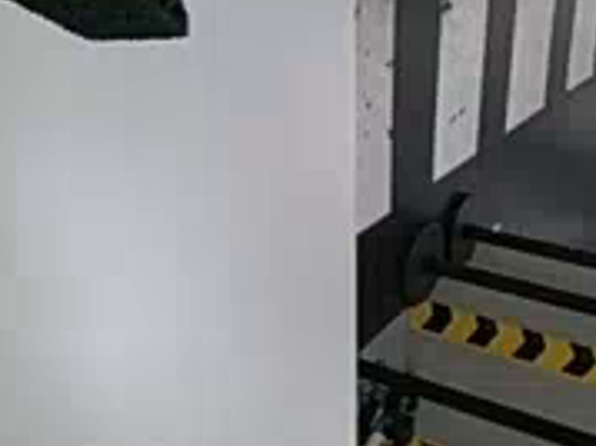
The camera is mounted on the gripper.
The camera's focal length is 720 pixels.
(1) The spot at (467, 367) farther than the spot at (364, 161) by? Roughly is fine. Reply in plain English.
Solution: Just about 0.5 m.
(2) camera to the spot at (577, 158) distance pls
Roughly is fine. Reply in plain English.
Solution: Close to 4.5 m.
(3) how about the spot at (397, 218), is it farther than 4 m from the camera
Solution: no
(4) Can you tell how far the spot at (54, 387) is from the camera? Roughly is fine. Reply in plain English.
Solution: The spot at (54, 387) sits about 0.5 m away.
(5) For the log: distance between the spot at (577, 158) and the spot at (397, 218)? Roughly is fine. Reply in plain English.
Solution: Estimated: 2.5 m.
